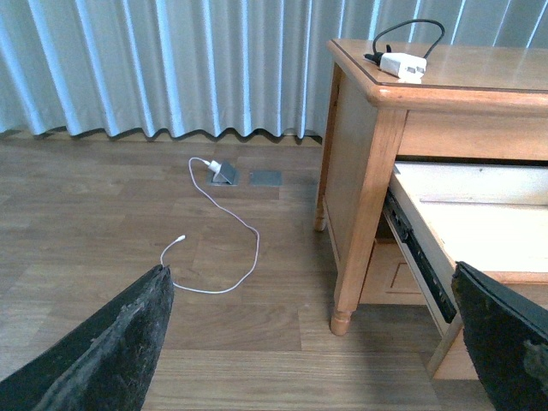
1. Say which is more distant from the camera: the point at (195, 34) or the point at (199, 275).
point at (195, 34)
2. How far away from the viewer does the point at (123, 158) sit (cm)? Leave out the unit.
139.1
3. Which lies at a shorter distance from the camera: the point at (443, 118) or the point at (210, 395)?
point at (443, 118)
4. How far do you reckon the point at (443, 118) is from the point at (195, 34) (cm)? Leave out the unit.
117.2
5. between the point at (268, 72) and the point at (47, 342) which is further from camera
point at (268, 72)
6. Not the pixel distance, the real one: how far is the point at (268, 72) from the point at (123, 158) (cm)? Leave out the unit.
69.4
